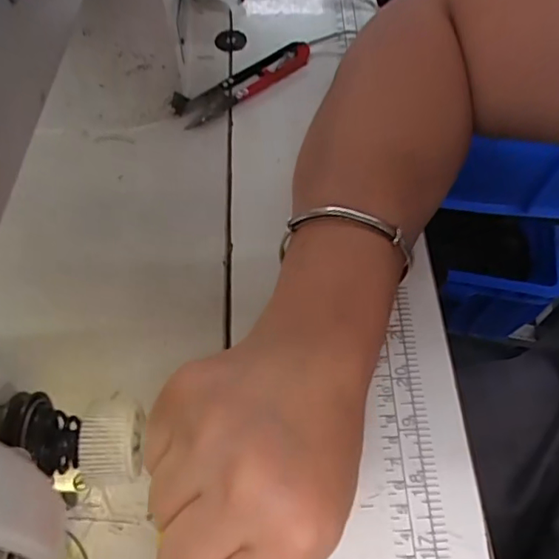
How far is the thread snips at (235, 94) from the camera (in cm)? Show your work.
Opposite edges: (179, 112), (309, 57)
Real span ~ 9.3 cm
Apparent span = sqrt((309 - 179)**2 + (112 - 57)**2) = 141 px
Focal length ~ 550 px
Distance from the camera = focal length * real span / apparent span = 550 * 9.3 / 141 = 36.3 cm
